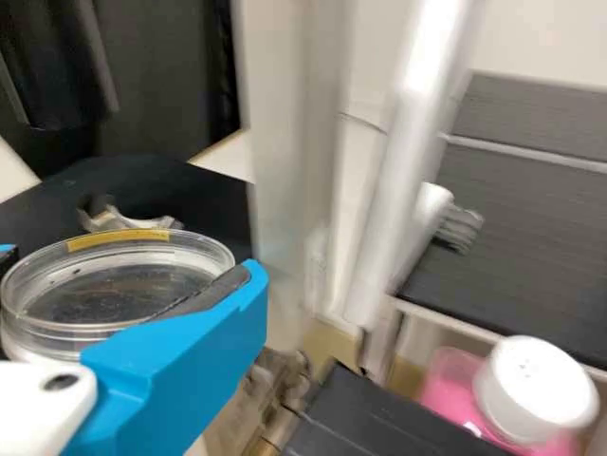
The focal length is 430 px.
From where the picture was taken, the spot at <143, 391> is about 6.6 centimetres away.
